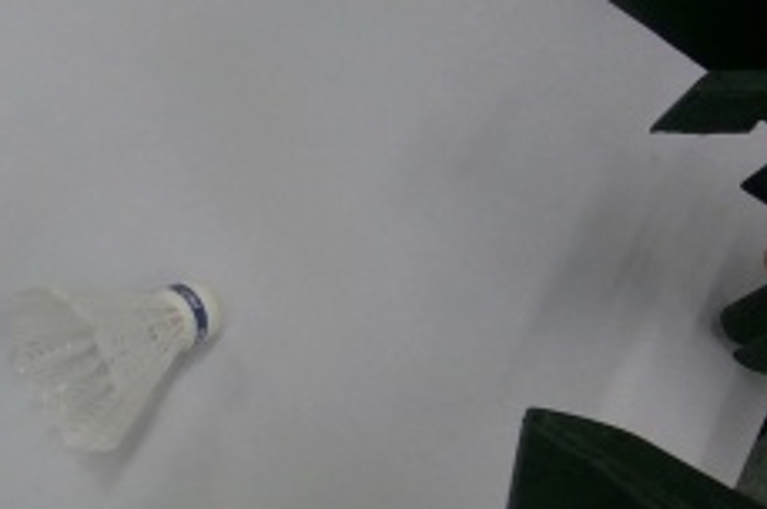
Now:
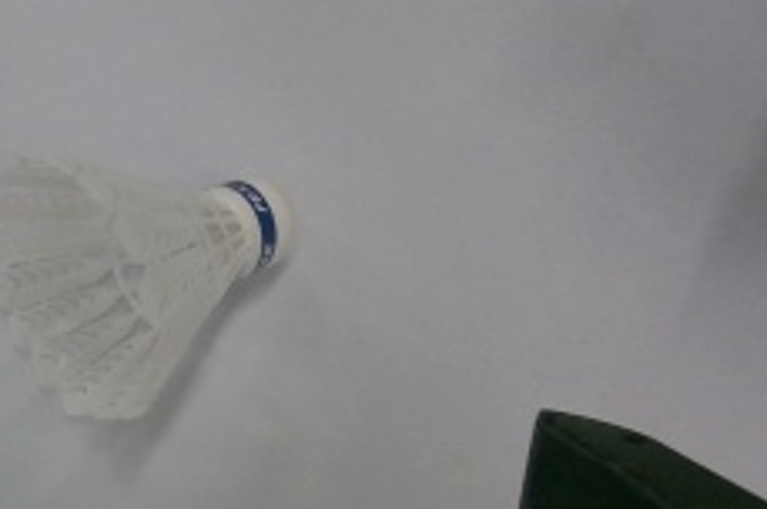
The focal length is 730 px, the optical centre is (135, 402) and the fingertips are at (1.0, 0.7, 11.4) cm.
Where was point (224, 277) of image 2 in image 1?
[170, 353]
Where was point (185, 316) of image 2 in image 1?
[144, 380]
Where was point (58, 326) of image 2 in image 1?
[60, 385]
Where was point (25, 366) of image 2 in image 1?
[37, 413]
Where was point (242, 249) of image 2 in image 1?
[182, 334]
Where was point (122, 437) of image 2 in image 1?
[103, 463]
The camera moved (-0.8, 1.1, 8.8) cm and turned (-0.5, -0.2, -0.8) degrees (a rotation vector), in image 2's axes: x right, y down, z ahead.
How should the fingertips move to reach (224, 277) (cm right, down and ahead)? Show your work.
In image 1: (170, 353)
Lens distortion: small
Without the rotation = (170, 353) rotated by (0.5, 0.2, 0.8) degrees = (173, 347)
Shift in y = 347 - 277 = 70 px
Pixels from centre = 347 - 402 = -55 px
Depth = (focal length * move down - pixels from centre * move ahead) / shift = (730 * 1.1 - (-55) * 8.8) / 70 = (803 - (-484)) / 70 = 1287 / 70 = 18.4 cm
Right of the camera = (x - centre x) * depth / focal length = (224 - 135) * 18.4 / 730 = 2.2 cm
Down from the camera = (y - centre y) * depth / focal length = (277 - 402) * 18.4 / 730 = -3.2 cm
From the fingertips = (right, down, depth) - fingertips = (2.2, -3.2, 18.4) - (1.0, 0.7, 11.4) = (1.2, -3.9, 7.0) cm
Between the fingers? no
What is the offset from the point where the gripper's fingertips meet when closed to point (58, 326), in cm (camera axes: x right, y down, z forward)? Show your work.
In image 1: (60, 385)
Lens distortion: small
Without the rotation = (60, 385) rotated by (0.5, 0.2, 0.8) degrees = (63, 378)
Shift in y = 378 - 326 = 52 px
Pixels from centre = 378 - 402 = -24 px
Depth = (focal length * move down - pixels from centre * move ahead) / shift = (730 * 1.1 - (-24) * 8.8) / 52 = (803 - (-211.2)) / 52 = 1014.2 / 52 = 19.5 cm
Right of the camera = (x - centre x) * depth / focal length = (58 - 135) * 19.5 / 730 = -2.1 cm
Down from the camera = (y - centre y) * depth / focal length = (326 - 402) * 19.5 / 730 = -2.0 cm
From the fingertips = (right, down, depth) - fingertips = (-2.1, -2.0, 19.5) - (1.0, 0.7, 11.4) = (-3.1, -2.7, 8.1) cm
Between the fingers? no
